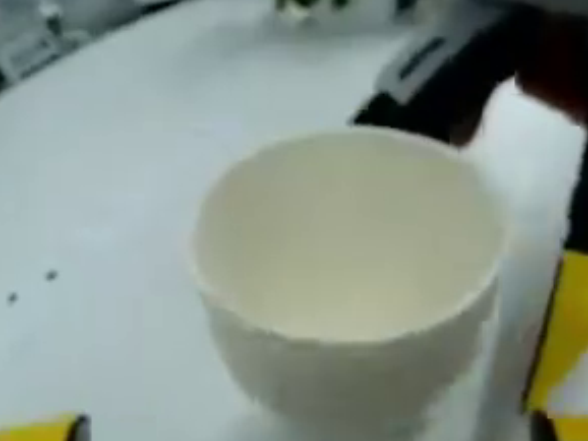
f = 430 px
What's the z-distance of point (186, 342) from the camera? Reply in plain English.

It's roughly 21.4 centimetres from the lens.

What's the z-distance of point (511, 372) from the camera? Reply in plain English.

Maybe 17.5 centimetres.

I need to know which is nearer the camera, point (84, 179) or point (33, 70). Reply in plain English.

Looks like point (84, 179).

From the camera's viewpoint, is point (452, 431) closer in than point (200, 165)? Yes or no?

yes

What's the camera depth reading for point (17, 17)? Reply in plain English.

About 196.6 centimetres from the camera.

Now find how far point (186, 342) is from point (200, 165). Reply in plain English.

I get 17.5 centimetres.

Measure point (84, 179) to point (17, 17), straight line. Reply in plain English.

Close to 245.1 centimetres.

